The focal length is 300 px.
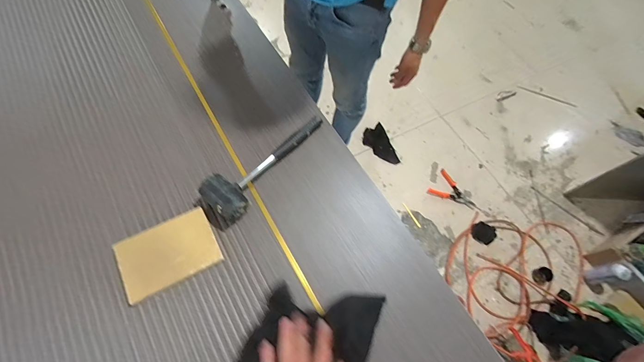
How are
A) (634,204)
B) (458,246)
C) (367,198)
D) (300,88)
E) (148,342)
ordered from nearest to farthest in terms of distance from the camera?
(148,342), (367,198), (300,88), (458,246), (634,204)

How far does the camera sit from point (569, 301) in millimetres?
1357

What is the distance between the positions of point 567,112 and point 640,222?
2.722 feet

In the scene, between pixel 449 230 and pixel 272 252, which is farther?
pixel 449 230

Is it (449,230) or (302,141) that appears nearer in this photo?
(302,141)

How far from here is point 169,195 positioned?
1.690 ft

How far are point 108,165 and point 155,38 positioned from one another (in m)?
0.332

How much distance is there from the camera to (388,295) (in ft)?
1.530

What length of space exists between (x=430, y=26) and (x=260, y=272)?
795mm

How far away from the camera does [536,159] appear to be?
175.0 cm

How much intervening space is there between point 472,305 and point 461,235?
0.316 m

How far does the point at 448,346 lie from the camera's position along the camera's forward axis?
443 mm

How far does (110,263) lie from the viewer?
1.500 feet

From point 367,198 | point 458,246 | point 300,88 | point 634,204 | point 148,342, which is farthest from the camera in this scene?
point 634,204

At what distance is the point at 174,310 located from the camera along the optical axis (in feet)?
1.429

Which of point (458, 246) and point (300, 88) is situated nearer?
point (300, 88)

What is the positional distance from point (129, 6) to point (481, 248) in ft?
5.288

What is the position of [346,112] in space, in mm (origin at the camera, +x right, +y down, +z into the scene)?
(102, -276, 1204)

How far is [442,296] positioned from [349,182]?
0.793 feet

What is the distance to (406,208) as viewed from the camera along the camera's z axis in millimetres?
1468

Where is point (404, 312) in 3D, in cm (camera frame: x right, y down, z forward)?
(12.9, 20.5, 45.9)

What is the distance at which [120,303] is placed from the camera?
43.4 centimetres

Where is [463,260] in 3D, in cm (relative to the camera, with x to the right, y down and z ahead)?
(66.3, 37.5, 139.0)
